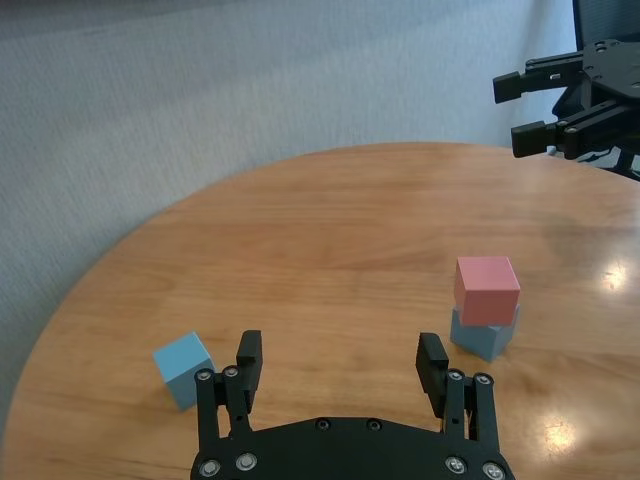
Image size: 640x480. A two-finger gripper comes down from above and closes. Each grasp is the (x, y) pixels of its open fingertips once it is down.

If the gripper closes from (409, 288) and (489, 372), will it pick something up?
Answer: No

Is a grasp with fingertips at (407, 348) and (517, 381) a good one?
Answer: No

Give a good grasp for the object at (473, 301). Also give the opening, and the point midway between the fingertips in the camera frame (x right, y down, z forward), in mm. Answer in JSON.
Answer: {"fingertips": [[434, 301], [533, 320]], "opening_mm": 59, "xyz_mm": [105, 42, 247]}

